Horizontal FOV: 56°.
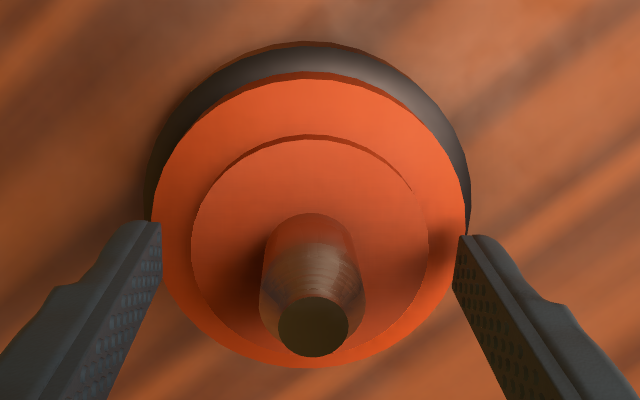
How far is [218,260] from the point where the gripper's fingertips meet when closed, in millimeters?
27

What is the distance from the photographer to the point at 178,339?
0.236 m

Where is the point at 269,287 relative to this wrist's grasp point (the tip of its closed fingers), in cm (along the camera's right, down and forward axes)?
(-0.9, 0.5, -2.5)

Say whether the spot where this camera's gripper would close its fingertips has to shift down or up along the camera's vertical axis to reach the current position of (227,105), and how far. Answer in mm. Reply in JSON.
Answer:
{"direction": "up", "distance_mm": 42}

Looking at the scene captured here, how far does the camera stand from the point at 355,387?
24.7cm

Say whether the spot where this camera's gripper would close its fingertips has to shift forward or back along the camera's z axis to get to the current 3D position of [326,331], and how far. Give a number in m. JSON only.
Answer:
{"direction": "back", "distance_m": 0.030}

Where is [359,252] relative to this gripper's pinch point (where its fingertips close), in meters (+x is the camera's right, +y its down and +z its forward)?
(0.014, 0.000, 0.005)

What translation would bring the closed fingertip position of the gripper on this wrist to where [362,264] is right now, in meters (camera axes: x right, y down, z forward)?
(0.015, 0.003, 0.006)

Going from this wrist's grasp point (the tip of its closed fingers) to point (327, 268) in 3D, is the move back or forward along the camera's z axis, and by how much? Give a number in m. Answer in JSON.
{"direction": "back", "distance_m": 0.027}

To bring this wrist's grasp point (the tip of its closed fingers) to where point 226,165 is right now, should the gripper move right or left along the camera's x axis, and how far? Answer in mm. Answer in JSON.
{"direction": "left", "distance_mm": 24}

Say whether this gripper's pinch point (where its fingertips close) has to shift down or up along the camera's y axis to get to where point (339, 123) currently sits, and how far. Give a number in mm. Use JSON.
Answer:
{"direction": "up", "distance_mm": 37}

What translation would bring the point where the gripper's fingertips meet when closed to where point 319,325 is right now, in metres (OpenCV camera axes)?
(0.003, 0.013, -0.031)

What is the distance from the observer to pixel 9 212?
0.707 ft

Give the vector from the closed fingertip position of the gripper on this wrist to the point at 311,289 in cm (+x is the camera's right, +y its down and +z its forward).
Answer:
(0.1, 0.5, -3.1)

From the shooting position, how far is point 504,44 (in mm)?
201

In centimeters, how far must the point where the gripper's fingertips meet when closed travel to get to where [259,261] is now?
1.6

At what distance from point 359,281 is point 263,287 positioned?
0.90 inches

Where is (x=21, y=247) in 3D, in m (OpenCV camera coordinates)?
(-0.109, 0.017, 0.220)

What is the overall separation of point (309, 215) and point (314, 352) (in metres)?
0.041

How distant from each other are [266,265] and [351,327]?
0.087 feet
